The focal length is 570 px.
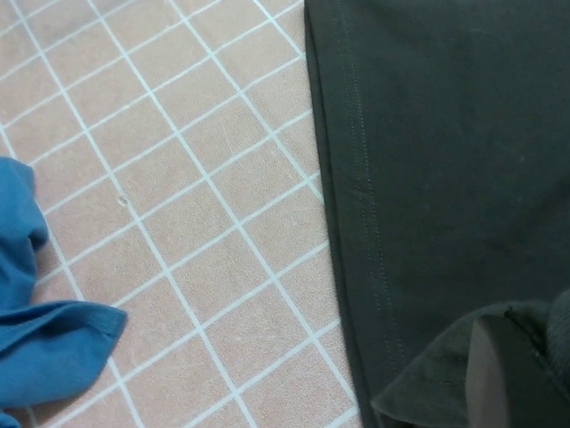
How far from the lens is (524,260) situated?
0.294 m

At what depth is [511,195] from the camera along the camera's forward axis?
0.311 m

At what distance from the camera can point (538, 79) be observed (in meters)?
0.341

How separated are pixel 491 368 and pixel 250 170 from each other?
0.867 ft

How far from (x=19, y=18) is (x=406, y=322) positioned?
0.375 metres

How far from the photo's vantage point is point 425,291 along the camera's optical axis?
0.297 metres

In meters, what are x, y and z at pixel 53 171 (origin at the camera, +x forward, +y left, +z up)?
(0.381, 0.151, 0.028)

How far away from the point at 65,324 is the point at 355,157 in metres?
0.186

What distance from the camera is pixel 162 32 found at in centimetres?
42.0

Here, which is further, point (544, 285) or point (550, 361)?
point (544, 285)

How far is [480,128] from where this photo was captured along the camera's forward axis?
13.14 inches

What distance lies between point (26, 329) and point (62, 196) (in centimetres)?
10.8

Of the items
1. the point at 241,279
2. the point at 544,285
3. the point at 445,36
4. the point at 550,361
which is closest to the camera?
the point at 550,361

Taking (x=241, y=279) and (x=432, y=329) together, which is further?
(x=241, y=279)

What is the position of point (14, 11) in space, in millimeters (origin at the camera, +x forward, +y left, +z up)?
(460, 211, 158)

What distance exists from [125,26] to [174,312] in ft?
0.747

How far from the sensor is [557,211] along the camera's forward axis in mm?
302

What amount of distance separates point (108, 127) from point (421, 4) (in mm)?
227

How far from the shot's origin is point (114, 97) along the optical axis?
0.400 metres

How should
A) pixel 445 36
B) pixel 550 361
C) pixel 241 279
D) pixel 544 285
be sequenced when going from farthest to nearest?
pixel 445 36
pixel 241 279
pixel 544 285
pixel 550 361

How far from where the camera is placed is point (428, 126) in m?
0.342

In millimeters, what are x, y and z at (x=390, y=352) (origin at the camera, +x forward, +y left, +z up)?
(286, -53, -69)
